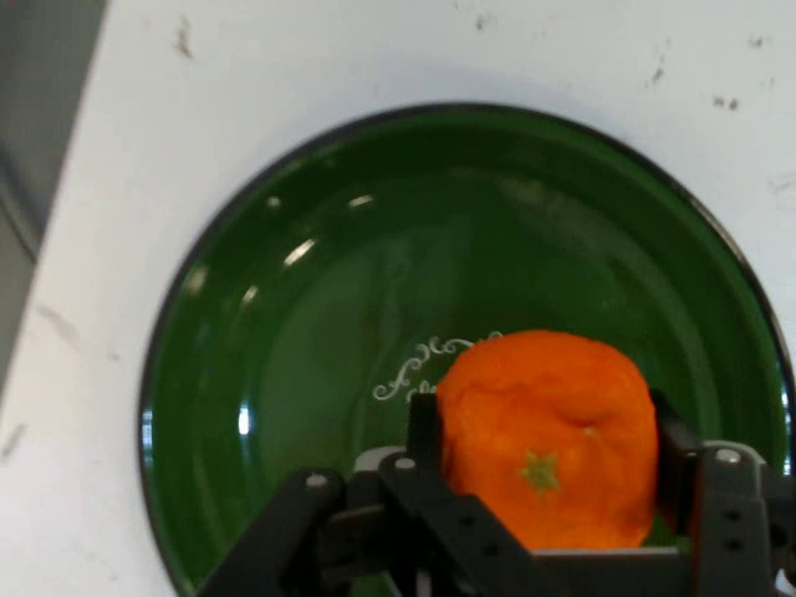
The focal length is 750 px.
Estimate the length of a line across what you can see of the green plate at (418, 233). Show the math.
True size ≈ 20.8 cm
Opposite edges: (143, 384), (742, 258)
Size in pixels = √((742 - 143)² + (384 - 258)²) = 612 px
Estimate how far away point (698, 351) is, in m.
0.256
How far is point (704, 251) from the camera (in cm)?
24.4
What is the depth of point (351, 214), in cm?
28.5
